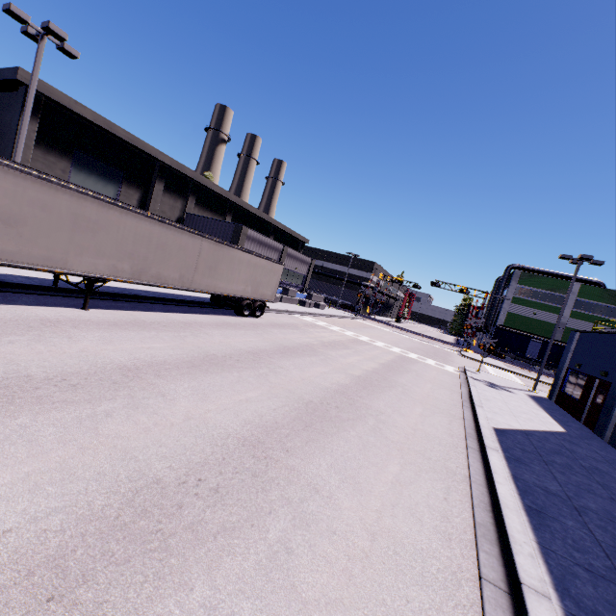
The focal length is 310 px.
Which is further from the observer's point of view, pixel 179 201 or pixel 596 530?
pixel 179 201

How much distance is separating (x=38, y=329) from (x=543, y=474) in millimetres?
13460

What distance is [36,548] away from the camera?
9.67 feet

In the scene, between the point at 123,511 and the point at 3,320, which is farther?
the point at 3,320

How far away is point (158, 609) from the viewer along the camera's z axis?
2744 mm

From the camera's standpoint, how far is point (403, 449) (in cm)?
737

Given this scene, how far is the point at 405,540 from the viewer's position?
14.6 ft

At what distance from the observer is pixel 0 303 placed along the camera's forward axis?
30.1ft

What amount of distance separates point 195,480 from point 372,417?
18.7 ft

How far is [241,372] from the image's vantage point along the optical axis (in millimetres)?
9328

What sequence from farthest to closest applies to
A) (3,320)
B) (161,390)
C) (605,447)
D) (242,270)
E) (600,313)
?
1. (600,313)
2. (242,270)
3. (605,447)
4. (3,320)
5. (161,390)

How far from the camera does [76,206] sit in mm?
9719

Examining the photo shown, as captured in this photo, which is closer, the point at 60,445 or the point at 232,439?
the point at 60,445

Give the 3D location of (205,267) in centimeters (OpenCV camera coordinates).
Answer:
(-503, -201, 1512)

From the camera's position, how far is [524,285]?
51.0 meters

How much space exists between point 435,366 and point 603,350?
361 inches

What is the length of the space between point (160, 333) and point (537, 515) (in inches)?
440

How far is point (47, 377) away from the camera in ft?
19.5

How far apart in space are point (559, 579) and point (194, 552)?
485cm

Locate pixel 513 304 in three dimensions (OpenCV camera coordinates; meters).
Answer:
(34.36, -0.56, 51.50)

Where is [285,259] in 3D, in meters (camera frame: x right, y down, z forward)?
(-2.78, -5.97, 37.84)

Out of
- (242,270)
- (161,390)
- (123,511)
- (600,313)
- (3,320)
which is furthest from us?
(600,313)

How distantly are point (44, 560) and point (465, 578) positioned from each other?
191 inches
